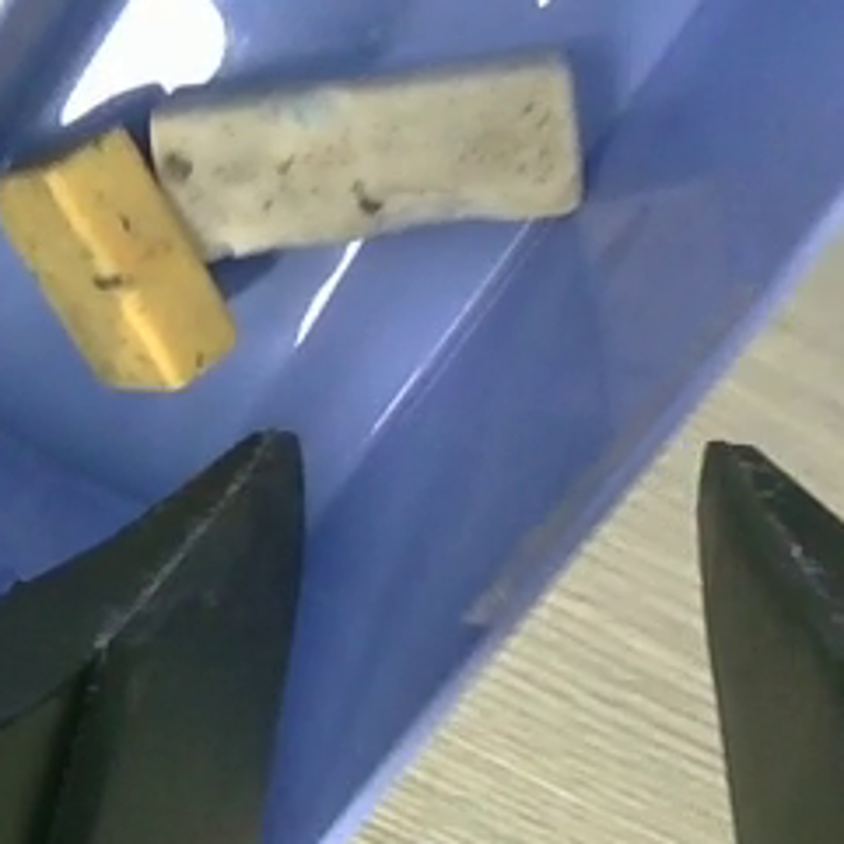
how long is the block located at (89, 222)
about 32mm

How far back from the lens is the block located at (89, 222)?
about 164mm

